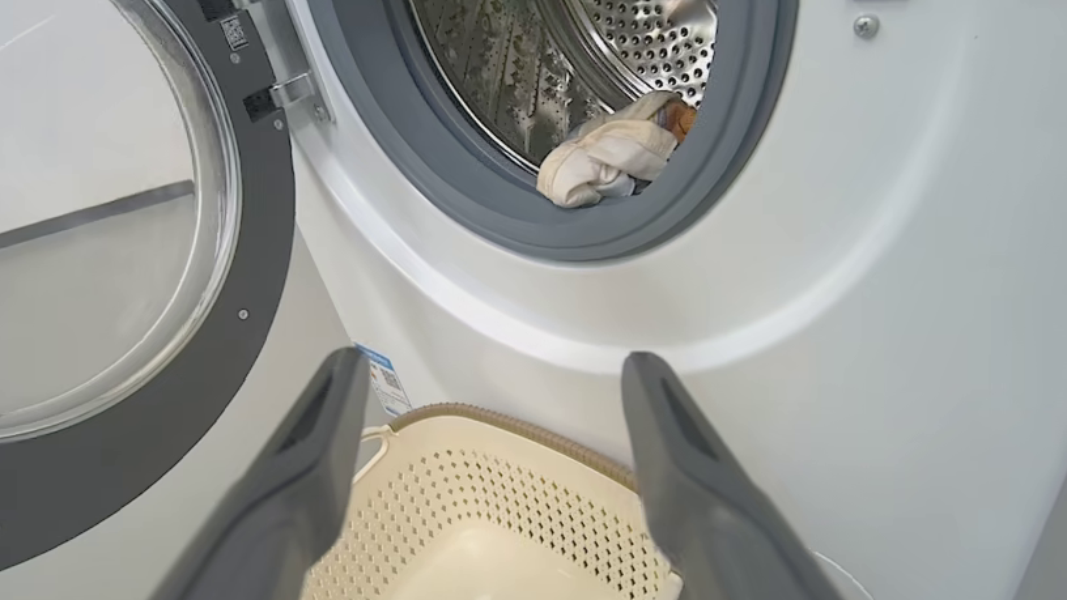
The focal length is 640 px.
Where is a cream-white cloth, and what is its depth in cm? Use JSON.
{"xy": [617, 148], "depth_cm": 43.7}
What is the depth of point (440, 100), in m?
0.49
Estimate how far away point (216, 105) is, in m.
0.46
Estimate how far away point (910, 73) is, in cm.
22.7
